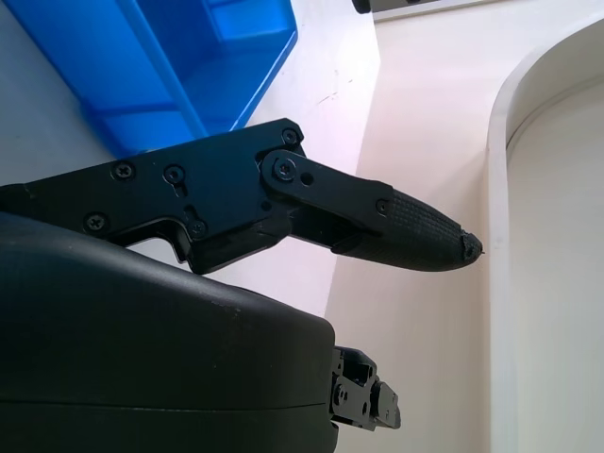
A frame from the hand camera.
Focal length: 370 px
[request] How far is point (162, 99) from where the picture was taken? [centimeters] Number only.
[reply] 17.7
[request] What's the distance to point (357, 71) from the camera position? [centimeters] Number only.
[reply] 66.5
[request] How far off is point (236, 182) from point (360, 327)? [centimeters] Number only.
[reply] 61.4
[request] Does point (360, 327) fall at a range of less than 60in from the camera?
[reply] Yes
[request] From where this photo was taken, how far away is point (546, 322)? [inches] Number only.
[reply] 23.5
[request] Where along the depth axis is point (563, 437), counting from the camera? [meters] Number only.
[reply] 0.536
